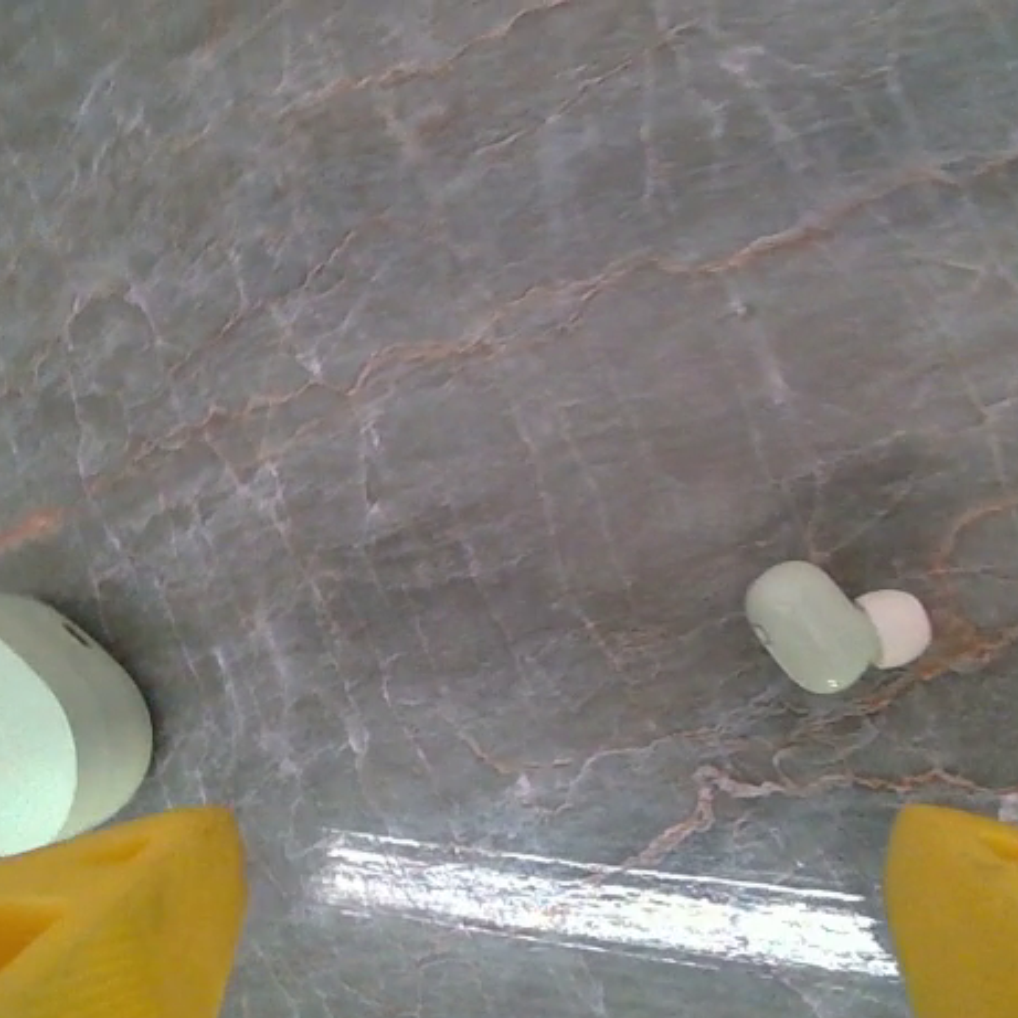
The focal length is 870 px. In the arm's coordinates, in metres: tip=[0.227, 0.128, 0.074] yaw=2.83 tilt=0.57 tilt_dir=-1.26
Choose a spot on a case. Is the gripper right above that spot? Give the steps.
Case: pixel (3, 720)
Where the gripper would land: (683, 725)
Offset right in the picture ≈ -0.128 m
Offset up in the picture ≈ -0.003 m
Picture right, in the arm's axes = (cos(yaw), sin(yaw)) = (cos(2.83), sin(2.83)) = (-0.952, 0.307)
Picture up, in the arm's axes = (-sin(yaw), cos(yaw)) = (-0.307, -0.952)
Move = offset right · picture right + offset up · picture up = -0.128 · (-0.952, 0.307) + (-0.003) · (-0.307, -0.952) = (0.123, -0.036) m
Goal = tip + move = (0.227, 0.128) + (0.123, -0.036) = (0.350, 0.092) m
Length of the move = √(0.123² + (-0.036)²) = 0.128 m
Lined up (within 0.02 m)? 0.128 ≥ 0.02, so no
